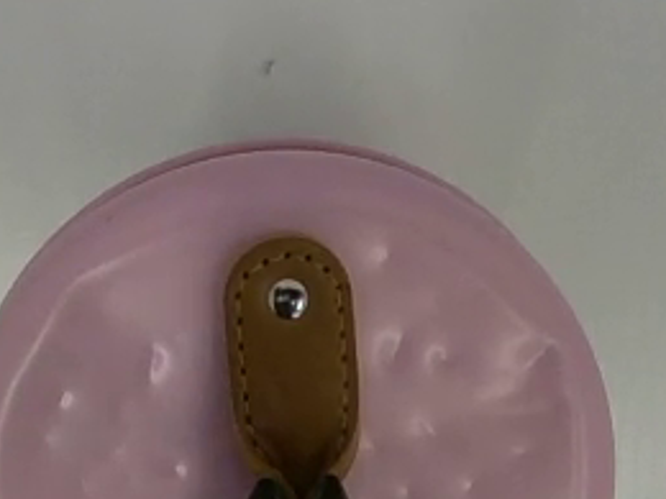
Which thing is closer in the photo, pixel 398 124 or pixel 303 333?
pixel 303 333

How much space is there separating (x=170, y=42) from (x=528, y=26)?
0.106m

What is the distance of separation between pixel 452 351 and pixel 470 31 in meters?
0.176

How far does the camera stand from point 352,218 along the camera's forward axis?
150 mm

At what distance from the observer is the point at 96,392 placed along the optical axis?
0.500 feet

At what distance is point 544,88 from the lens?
12.18 inches

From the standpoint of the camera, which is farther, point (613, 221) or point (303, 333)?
point (613, 221)

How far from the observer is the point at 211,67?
12.04 inches

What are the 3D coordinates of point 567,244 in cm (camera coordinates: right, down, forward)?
(7.1, -0.1, 31.1)

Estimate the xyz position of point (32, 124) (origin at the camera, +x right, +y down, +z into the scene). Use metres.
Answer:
(-0.090, -0.037, 0.304)

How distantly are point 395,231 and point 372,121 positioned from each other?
0.161 metres

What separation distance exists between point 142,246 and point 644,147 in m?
0.204

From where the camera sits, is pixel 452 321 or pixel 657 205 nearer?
pixel 452 321

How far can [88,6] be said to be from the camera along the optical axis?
0.304 m

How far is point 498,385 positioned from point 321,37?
176mm

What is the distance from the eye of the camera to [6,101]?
0.304 metres

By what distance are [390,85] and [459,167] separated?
32 mm

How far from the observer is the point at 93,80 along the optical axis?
0.305 metres

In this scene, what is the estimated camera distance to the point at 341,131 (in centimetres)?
30.8

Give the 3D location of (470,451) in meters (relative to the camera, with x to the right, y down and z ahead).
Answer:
(0.021, 0.032, 0.155)

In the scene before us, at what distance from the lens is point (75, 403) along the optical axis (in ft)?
0.501
